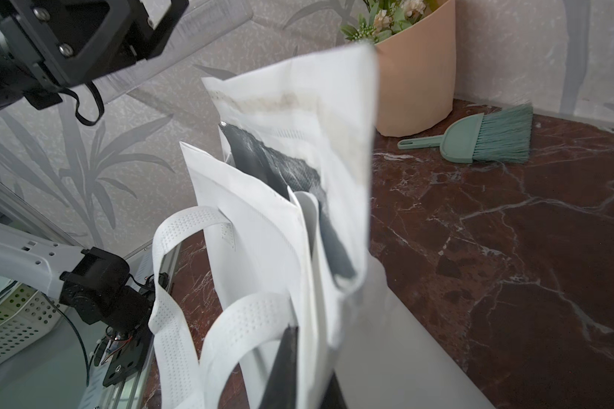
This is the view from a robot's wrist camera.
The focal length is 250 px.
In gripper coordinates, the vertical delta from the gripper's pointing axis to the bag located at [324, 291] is 3 cm up.
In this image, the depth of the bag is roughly 7 cm.
